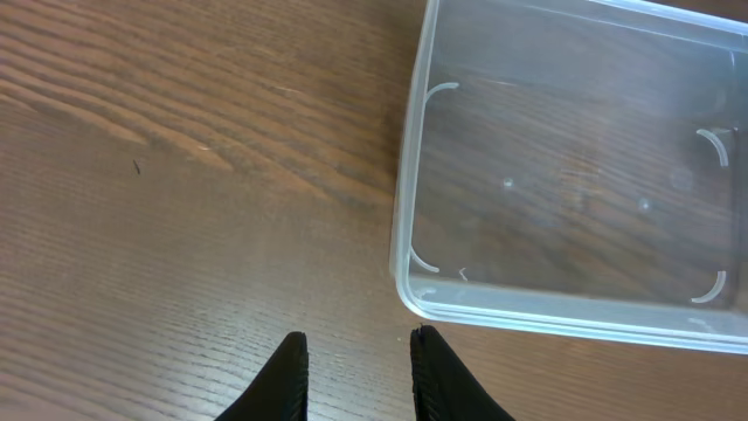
How far off is the container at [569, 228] from the hand's fingertips (cm)?
Answer:
25.8
